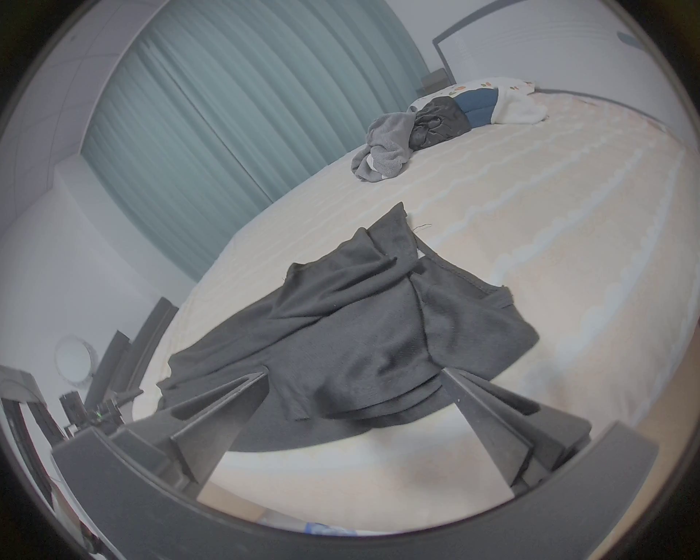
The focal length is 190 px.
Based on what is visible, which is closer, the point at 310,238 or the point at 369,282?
the point at 369,282

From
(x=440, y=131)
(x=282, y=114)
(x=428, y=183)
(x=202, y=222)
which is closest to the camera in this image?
(x=428, y=183)

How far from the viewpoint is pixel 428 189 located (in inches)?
10.18

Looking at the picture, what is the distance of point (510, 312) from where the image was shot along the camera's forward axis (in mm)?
94

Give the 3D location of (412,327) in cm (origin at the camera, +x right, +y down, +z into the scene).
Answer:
(4.4, 3.3, 12.7)

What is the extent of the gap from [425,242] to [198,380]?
15.03 inches

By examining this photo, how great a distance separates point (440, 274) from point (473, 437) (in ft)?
0.40

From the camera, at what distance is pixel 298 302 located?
8.23 inches

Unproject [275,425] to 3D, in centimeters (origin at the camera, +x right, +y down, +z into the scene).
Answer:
(-6.2, 12.1, 12.7)

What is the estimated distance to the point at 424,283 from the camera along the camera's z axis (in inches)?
5.71

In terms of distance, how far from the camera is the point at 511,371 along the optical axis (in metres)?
0.08

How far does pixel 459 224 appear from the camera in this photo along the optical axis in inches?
7.07

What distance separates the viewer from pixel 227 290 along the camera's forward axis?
47.6 centimetres

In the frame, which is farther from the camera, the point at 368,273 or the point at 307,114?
the point at 307,114

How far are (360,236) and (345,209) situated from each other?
17.8cm

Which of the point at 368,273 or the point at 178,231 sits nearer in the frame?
the point at 368,273

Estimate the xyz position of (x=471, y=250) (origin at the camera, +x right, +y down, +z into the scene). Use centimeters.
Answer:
(11.1, -2.7, 15.2)

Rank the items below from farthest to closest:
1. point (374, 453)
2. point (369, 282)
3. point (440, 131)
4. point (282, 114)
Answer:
1. point (282, 114)
2. point (440, 131)
3. point (369, 282)
4. point (374, 453)

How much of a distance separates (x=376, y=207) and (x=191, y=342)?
0.54m

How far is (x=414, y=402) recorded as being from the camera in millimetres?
94

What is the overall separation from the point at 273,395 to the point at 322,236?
0.881ft

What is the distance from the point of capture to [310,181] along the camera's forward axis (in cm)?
100.5

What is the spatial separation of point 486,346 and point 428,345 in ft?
0.12
